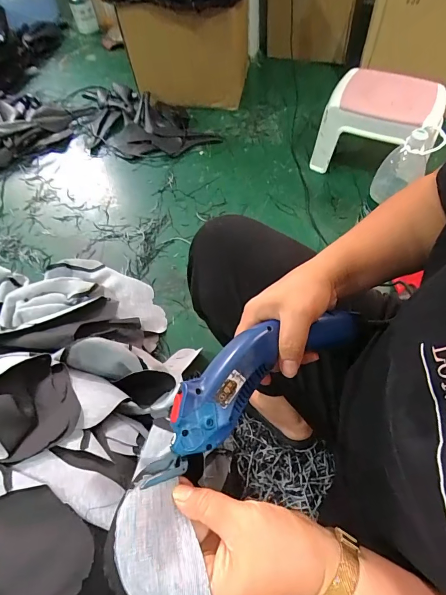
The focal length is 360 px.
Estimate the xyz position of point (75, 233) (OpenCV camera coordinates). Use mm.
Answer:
(-432, -186, 1068)

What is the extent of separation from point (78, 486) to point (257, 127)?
119.4 cm

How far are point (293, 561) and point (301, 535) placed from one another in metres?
0.017

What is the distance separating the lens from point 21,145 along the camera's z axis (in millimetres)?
1200

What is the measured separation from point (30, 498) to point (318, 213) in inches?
37.27

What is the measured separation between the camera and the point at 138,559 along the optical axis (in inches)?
8.78

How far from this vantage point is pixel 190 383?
28.1 centimetres

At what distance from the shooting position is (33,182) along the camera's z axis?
3.826ft

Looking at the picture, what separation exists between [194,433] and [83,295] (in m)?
0.711

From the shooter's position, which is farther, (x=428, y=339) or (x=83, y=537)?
(x=83, y=537)

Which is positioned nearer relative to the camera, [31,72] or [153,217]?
[153,217]

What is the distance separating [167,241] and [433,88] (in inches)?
32.67

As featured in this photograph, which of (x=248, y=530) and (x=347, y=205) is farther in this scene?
(x=347, y=205)

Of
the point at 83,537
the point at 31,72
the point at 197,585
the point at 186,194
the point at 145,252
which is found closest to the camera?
the point at 197,585

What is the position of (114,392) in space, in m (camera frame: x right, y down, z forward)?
(-0.196, 0.173, 0.639)

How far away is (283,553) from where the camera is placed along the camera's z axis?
0.734ft

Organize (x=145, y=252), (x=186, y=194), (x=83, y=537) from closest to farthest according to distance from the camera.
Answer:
(x=83, y=537)
(x=145, y=252)
(x=186, y=194)

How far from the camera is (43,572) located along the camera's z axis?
0.415 m

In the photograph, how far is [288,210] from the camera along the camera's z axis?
42.22 inches

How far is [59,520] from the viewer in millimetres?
459

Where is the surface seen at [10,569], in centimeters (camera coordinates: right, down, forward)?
(-25.8, 33.1, 41.9)

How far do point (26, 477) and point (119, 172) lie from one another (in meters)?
0.951

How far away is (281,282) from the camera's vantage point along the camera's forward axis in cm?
33.8
